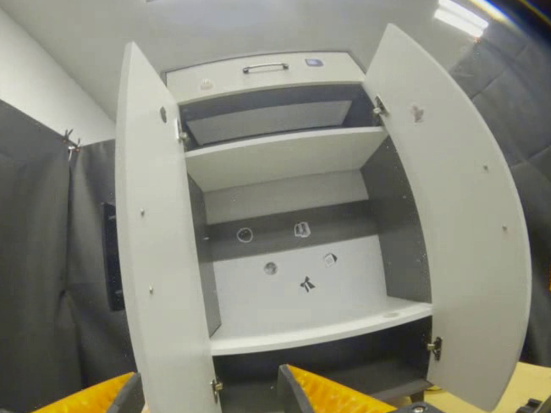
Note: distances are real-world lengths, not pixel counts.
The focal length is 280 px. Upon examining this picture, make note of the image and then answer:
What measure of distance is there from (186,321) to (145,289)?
14.9 cm

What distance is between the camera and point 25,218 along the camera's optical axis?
77.3 centimetres

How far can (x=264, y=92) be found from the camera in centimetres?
68.9

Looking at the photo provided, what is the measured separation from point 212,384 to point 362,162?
0.768 meters

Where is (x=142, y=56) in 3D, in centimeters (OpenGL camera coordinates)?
(-25.1, 38.5, -45.3)

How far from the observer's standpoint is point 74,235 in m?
1.025

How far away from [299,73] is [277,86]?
0.276ft

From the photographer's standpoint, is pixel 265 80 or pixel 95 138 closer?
pixel 265 80

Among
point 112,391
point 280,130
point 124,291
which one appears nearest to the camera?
point 112,391

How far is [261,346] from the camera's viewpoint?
0.452m

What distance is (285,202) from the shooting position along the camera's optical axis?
0.821 metres

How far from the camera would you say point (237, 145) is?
0.623 metres

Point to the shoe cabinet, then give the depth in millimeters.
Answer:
(288, 158), 717 millimeters

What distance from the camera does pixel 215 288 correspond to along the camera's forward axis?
0.721m

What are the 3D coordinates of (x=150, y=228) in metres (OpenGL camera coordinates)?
(-0.161, -0.030, -0.322)

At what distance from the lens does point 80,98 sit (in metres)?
1.907

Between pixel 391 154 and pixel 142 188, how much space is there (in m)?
0.582

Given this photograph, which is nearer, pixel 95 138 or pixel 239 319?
pixel 239 319
